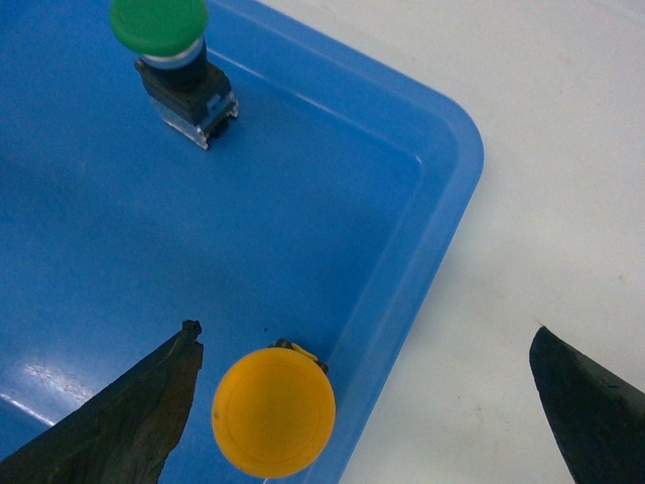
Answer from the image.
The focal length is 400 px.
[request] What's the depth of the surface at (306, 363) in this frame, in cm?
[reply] approximately 12.7 cm
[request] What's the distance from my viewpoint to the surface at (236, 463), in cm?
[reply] approximately 12.1 cm
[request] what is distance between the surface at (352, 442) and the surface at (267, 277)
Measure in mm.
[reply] approximately 88 mm
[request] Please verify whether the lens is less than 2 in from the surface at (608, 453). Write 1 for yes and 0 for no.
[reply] 0
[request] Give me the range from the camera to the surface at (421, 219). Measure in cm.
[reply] approximately 20.4 cm
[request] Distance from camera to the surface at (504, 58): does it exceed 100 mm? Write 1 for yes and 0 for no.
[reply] 1
